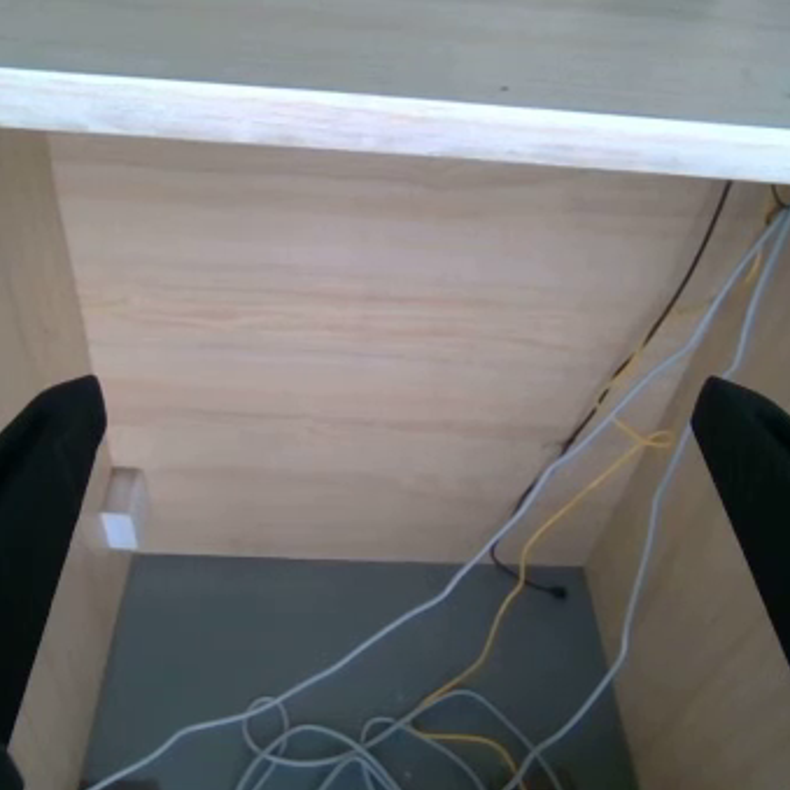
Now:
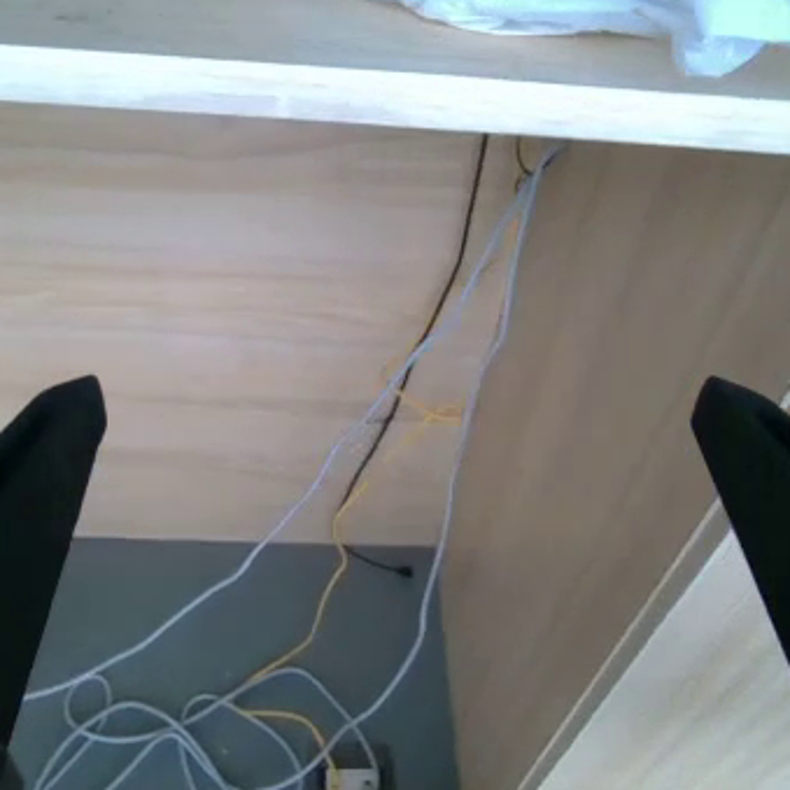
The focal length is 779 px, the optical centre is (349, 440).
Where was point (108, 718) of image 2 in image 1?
[288, 742]
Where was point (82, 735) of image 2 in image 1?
[266, 758]
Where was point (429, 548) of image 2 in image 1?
[582, 570]
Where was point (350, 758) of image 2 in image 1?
[535, 783]
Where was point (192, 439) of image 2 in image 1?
[367, 461]
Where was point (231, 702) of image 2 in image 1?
[409, 725]
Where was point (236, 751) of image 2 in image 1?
[419, 775]
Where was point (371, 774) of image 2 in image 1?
out of view
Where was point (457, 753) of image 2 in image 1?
[638, 772]
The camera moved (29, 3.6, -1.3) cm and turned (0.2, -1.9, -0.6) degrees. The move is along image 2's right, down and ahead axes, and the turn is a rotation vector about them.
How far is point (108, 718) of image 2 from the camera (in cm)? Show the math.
In image 1: (288, 742)
Lens distortion: small
Corrected for the turn = (288, 742) rotated by (-0.2, 1.9, 0.6) degrees = (311, 744)
Shift in x = 311 - 108 = 203 px
Pixels from centre = 311 - 349 = -38 px
Depth = (focal length * move right - pixels from centre * move ahead) / shift = (779 * 29 - (-38) * (-1.3)) / 203 = (22591 - 49.4) / 203 = 22541.6 / 203 = 111.0 cm
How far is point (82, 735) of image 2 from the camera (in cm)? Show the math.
In image 1: (266, 758)
Lens distortion: small
Corrected for the turn = (266, 758) rotated by (-0.2, 1.9, 0.6) degrees = (289, 759)
Shift in x = 289 - 82 = 207 px
Pixels from centre = 289 - 349 = -60 px
Depth = (focal length * move right - pixels from centre * move ahead) / shift = (779 * 29 - (-60) * (-1.3)) / 207 = (22591 - 78) / 207 = 22513 / 207 = 108.8 cm
